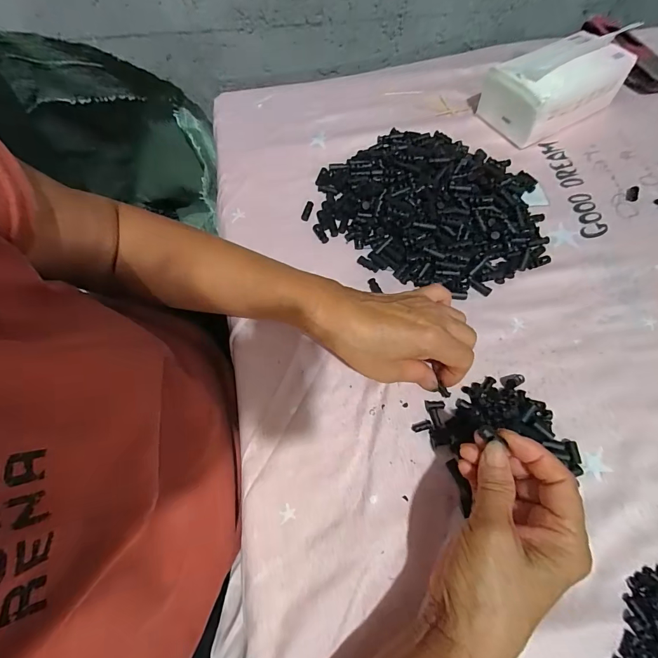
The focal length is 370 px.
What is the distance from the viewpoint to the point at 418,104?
0.519m

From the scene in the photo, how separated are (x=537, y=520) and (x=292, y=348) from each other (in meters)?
0.233

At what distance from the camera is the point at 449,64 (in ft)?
1.879

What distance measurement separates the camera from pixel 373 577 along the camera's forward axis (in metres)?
0.280

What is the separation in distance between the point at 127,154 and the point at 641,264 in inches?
30.95

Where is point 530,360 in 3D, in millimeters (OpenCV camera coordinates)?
(192, 30, 359)

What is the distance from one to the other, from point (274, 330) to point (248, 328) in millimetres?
26

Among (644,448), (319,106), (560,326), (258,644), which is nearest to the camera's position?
(258,644)

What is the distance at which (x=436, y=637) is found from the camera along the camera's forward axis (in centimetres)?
21.8

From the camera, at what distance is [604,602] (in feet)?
0.900

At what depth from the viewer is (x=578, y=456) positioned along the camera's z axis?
315mm

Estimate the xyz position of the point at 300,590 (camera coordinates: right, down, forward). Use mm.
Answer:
(-22, 195, 275)

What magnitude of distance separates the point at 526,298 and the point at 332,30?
0.684 metres

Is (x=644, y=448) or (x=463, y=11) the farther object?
(x=463, y=11)

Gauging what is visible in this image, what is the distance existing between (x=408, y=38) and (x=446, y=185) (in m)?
0.560

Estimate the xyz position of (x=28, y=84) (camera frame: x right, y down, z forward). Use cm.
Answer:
(-38.3, -31.1, 46.4)

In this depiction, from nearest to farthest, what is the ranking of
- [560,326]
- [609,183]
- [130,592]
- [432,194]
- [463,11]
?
[130,592]
[560,326]
[432,194]
[609,183]
[463,11]

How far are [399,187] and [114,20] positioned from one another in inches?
26.44

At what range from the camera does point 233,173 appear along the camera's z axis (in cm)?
46.9

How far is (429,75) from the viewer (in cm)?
54.9

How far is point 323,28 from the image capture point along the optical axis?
2.391 ft

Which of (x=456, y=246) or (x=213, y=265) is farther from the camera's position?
(x=456, y=246)

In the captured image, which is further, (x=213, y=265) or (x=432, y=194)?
(x=432, y=194)
